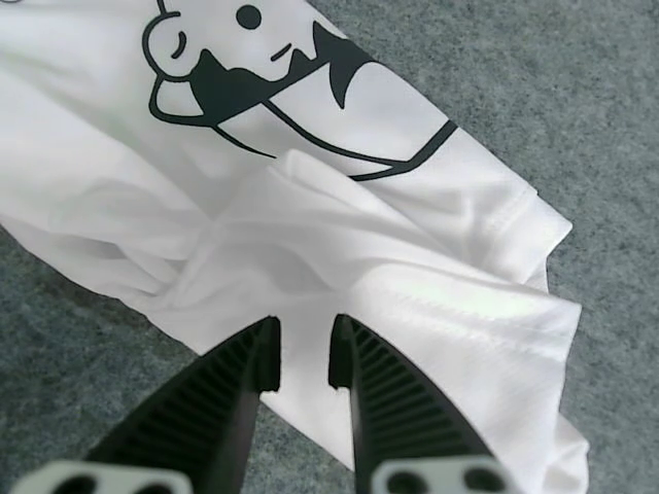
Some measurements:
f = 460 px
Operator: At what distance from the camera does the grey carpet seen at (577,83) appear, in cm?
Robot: 19.6cm.
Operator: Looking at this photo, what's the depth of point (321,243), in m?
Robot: 0.147m.
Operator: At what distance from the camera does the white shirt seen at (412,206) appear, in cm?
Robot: 16.9cm.
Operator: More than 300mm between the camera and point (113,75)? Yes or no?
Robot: No.
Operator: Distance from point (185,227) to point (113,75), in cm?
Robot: 6.8cm.
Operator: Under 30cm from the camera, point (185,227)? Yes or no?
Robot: Yes.
